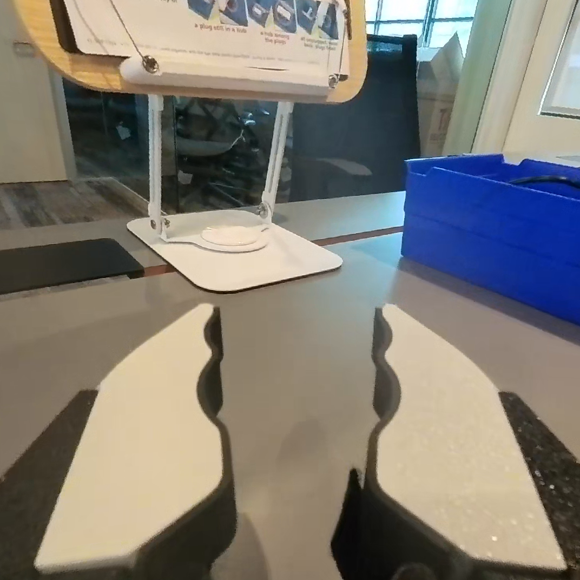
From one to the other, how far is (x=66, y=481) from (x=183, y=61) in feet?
1.24

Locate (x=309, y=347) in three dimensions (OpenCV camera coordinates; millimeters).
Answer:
(15, 45, 316)

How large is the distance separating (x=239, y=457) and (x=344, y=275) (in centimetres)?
26.4

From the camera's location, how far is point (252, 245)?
1.574 feet

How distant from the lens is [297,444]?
22.6cm

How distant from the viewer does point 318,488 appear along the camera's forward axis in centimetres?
20.0

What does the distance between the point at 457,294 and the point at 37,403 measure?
0.36 meters

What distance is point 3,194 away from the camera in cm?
312.7

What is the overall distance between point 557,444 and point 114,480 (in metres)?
0.08

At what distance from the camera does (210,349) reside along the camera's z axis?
104mm

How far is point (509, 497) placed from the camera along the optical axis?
0.217 feet

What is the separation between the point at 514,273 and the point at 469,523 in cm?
39.8

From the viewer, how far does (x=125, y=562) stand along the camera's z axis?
0.06 m

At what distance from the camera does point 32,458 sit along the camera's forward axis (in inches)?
2.93

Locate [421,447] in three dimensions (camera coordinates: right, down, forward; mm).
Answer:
(24, 29, 76)

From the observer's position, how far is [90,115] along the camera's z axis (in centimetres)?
357.0

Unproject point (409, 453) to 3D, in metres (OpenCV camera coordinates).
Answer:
(0.022, 0.030, 0.075)
